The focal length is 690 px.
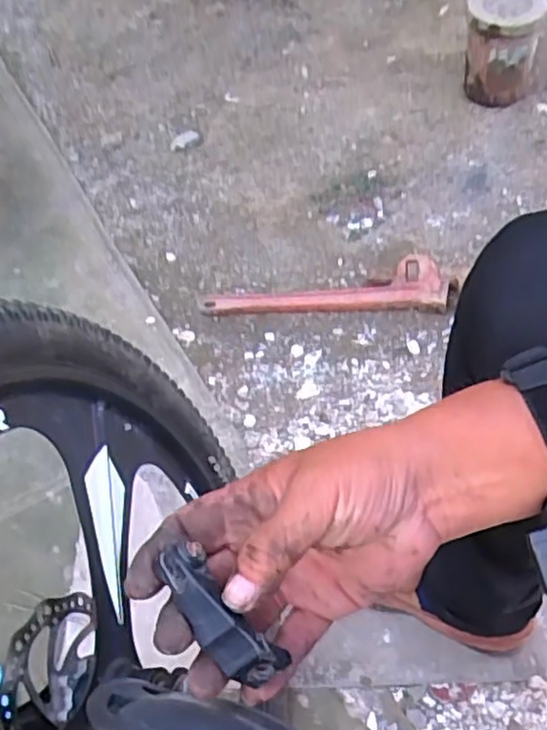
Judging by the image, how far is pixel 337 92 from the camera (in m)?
1.351

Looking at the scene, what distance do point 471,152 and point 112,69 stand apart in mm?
711

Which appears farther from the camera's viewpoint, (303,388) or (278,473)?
(303,388)

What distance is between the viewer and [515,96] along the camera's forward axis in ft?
4.135

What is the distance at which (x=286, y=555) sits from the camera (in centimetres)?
28.1

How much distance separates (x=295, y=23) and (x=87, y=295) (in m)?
0.727

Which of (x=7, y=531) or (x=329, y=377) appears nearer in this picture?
(x=7, y=531)

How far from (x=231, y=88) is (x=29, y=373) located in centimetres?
106.8

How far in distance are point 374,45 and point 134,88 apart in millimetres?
443

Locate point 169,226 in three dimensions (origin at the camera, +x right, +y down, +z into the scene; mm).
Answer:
(-159, -197, 1230)

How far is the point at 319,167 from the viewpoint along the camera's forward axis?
1283 mm

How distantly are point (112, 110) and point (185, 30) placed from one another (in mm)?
238

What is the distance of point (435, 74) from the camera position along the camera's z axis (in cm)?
131.4

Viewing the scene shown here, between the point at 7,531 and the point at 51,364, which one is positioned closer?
the point at 51,364

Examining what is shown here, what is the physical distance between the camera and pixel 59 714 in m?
0.453

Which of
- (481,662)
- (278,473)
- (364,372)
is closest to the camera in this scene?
(278,473)

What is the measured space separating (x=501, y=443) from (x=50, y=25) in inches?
61.48

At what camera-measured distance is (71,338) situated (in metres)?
0.501

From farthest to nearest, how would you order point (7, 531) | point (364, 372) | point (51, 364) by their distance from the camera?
point (364, 372)
point (7, 531)
point (51, 364)

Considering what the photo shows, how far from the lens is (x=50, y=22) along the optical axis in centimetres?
163.4

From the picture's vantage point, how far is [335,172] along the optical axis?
1.265 metres

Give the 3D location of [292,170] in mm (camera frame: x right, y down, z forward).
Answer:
(42, -298, 1283)

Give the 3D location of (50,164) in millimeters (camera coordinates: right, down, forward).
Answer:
(-368, -308, 1351)
